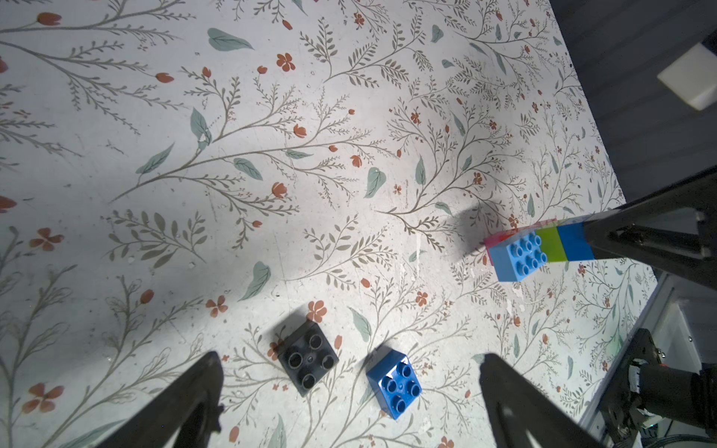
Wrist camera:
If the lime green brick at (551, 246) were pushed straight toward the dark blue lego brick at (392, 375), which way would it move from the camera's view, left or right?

Left.

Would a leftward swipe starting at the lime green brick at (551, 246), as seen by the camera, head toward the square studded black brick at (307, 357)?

Yes.

